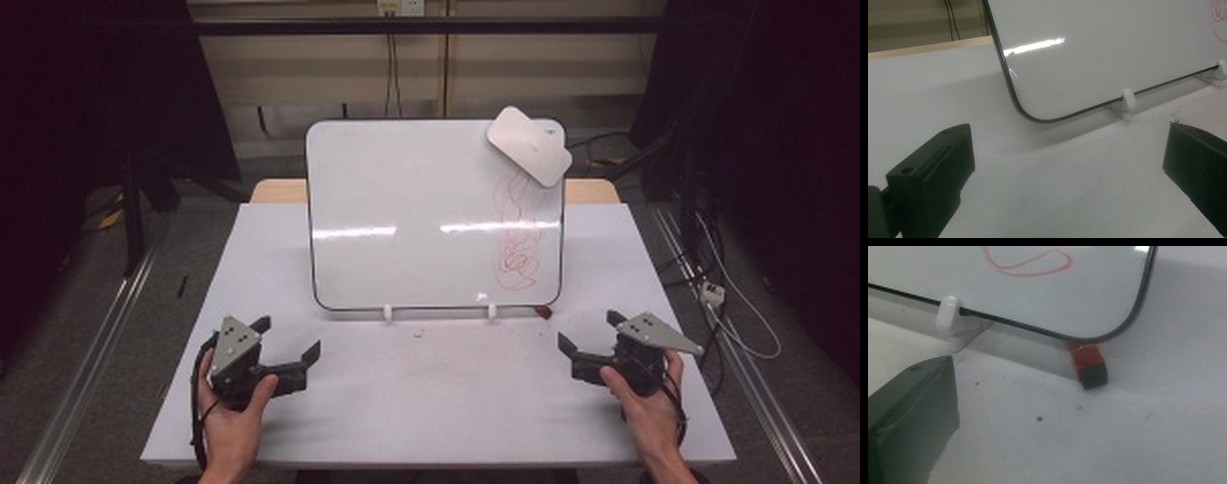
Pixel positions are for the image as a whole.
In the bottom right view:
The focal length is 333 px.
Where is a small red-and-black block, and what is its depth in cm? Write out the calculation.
Location: (1086, 363)
Endpoints: (1074, 368), (1104, 361)
Size in pixels = √((1104 − 1074)² + (368 − 361)²) = 31 px
Actual size ≈ 1.7 cm
Depth = focal length × actual size ÷ size in pixels = 333 × 1.7 ÷ 31 = 18.3 cm
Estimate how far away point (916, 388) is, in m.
0.074
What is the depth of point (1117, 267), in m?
0.171
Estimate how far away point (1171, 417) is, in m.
0.168
